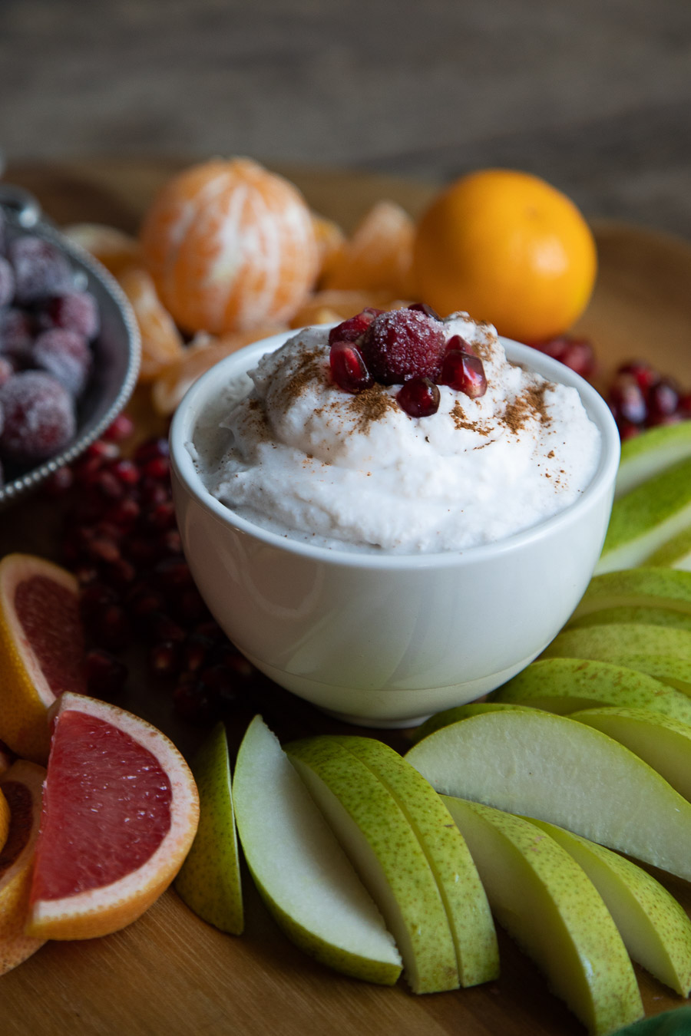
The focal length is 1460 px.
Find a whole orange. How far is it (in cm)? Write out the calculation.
Position in the image: (507, 254)
Edge pixels: (421, 219), (592, 289)
Span in the image = sqrt((592 - 421)^2 + (289 - 219)^2) = 185 px
Actual span: about 6.4 cm
Depth = focal length * actual span / span in the image = 1460 * 6.4 / 185 = 50.5 cm
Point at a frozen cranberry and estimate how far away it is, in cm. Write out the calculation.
Position in the image: (403, 347)
Edge pixels: (361, 351), (444, 343)
Span in the image = sqrt((444 - 361)^2 + (351 - 343)^2) = 83 px
Actual span: about 2.0 cm
Depth = focal length * actual span / span in the image = 1460 * 2.0 / 83 = 35.2 cm
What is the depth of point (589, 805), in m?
0.340
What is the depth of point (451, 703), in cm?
36.3
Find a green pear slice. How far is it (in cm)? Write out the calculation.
Position in the image: (305, 865)
Edge pixels: (242, 743), (370, 981)
Span in the image = sqrt((370 - 242)^2 + (981 - 743)^2) = 270 px
Actual span: about 6.1 cm
Depth = focal length * actual span / span in the image = 1460 * 6.1 / 270 = 33.0 cm
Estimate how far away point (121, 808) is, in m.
0.335
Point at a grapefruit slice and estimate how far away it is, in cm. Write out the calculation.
Position in the image: (107, 822)
Edge pixels: (88, 938), (125, 712)
Span in the image = sqrt((125 - 88)^2 + (938 - 712)^2) = 229 px
Actual span: about 5.2 cm
Depth = focal length * actual span / span in the image = 1460 * 5.2 / 229 = 33.2 cm
